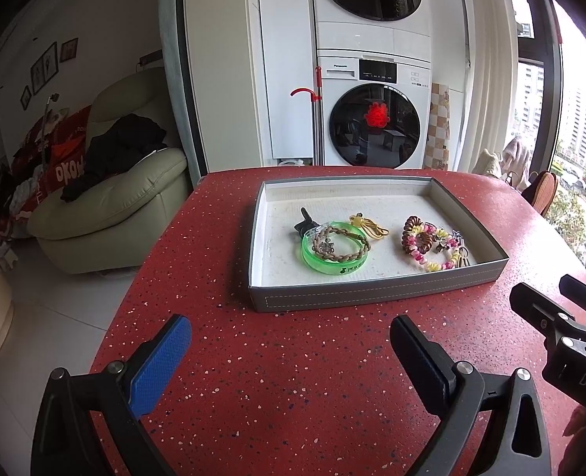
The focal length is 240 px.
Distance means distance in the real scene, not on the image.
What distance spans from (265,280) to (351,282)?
9.4 cm

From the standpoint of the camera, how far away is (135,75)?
99.5cm

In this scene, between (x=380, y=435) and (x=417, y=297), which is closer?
(x=380, y=435)

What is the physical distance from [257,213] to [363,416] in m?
0.247

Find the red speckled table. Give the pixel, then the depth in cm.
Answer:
[287,370], 16.9 cm

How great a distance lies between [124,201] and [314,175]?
705 millimetres

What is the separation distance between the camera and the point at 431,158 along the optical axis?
3.981 ft

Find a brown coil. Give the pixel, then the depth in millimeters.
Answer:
(411,222), 269 millimeters

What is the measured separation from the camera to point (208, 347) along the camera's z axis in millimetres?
188

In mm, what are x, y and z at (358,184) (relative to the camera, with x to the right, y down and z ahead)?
(103, -86, 366)

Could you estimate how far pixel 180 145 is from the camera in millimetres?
1112

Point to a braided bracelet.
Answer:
(344, 246)

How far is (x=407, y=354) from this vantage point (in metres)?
0.085

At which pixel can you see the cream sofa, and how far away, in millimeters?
[104, 214], 730 millimeters

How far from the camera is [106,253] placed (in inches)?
33.40

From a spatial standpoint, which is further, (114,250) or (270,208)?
(114,250)

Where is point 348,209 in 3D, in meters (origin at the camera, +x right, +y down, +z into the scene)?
(0.080, -0.042, 0.342)

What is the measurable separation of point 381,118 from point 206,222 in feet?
3.615

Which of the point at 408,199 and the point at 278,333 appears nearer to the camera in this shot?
the point at 278,333

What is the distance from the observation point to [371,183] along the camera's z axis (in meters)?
0.365

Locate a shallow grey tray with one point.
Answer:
(377, 299)

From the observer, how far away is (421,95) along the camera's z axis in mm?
962

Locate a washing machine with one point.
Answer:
[373, 113]
